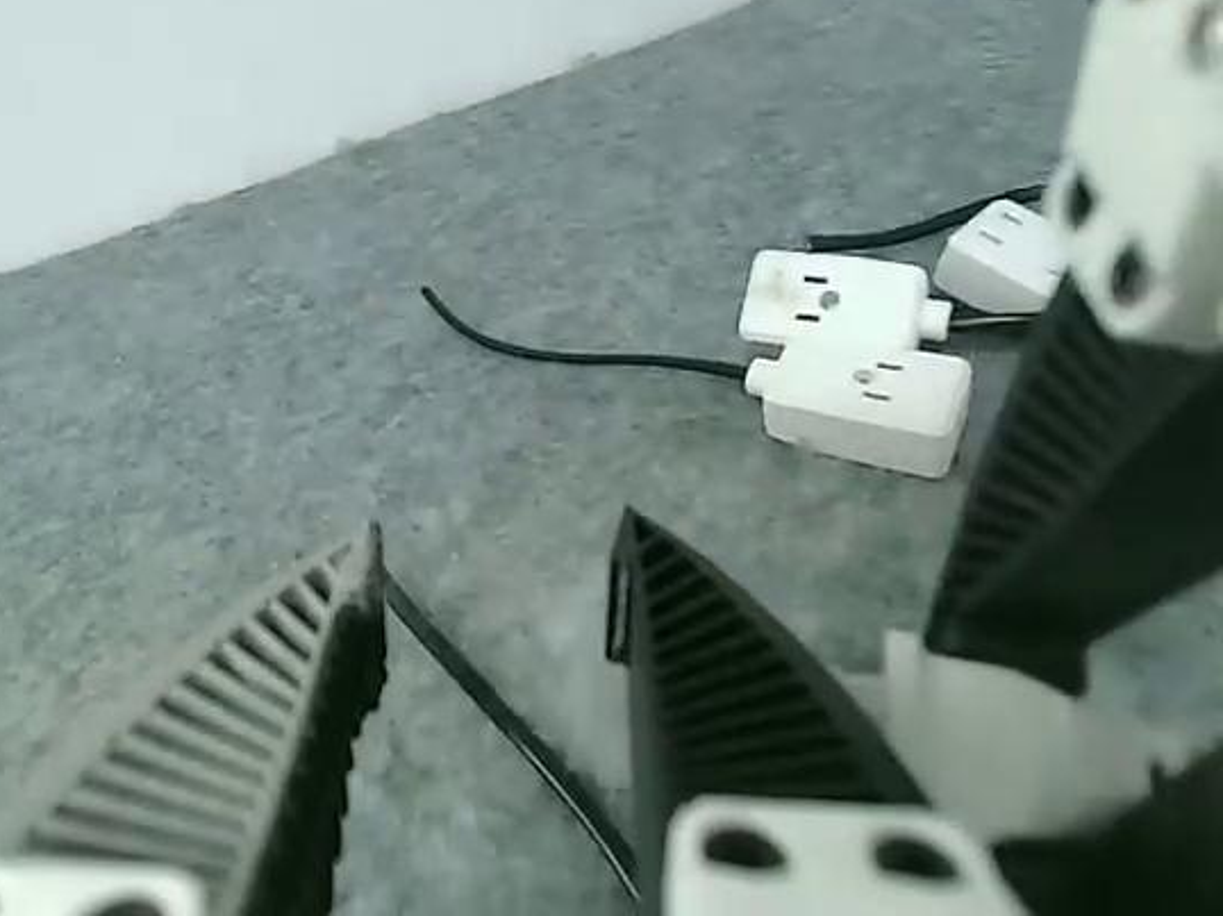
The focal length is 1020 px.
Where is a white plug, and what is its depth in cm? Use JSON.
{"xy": [855, 405], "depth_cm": 26.8}
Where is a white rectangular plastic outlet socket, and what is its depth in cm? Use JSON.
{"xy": [855, 303], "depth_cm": 29.0}
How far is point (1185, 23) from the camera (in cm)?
6.0
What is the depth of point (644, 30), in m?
0.47
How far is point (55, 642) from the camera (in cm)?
28.6
